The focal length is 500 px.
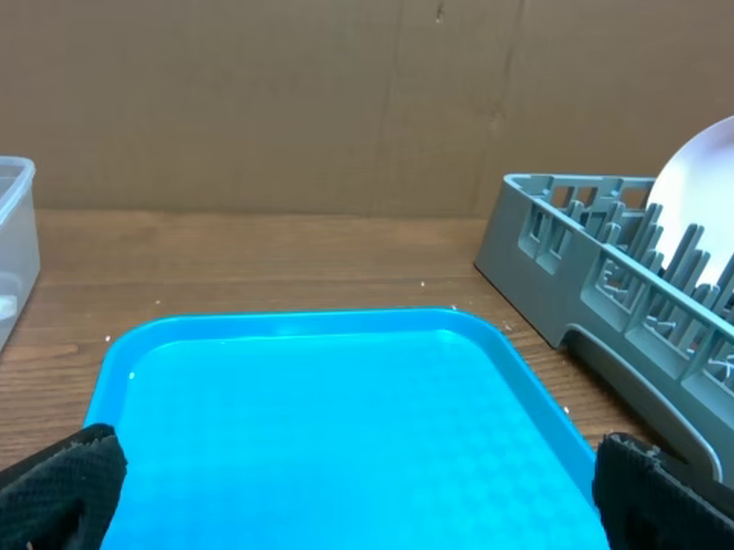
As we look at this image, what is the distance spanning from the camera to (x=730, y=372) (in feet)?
1.008

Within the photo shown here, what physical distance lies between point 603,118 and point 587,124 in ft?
0.072

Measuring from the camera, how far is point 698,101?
676mm

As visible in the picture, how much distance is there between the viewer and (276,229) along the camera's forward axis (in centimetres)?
57.2

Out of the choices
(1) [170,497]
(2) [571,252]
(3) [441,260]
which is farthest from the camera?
(3) [441,260]

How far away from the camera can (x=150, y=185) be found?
56.5 cm

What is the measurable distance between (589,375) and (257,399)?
0.266 metres

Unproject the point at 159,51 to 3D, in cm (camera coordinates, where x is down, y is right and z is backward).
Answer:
(-22.9, -21.2, -50.2)

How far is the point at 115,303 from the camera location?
0.409m

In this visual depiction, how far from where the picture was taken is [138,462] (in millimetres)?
278

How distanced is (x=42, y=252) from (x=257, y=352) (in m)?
0.256

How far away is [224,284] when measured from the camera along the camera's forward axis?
45.5 cm

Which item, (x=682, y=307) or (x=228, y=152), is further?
(x=228, y=152)

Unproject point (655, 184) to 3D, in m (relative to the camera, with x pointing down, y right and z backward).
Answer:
(-0.102, 0.322, -0.556)

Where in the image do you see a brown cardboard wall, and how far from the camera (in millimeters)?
[328,92], 559 millimeters

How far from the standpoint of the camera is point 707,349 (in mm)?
313

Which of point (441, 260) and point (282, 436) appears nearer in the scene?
point (282, 436)

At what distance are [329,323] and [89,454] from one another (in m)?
0.322
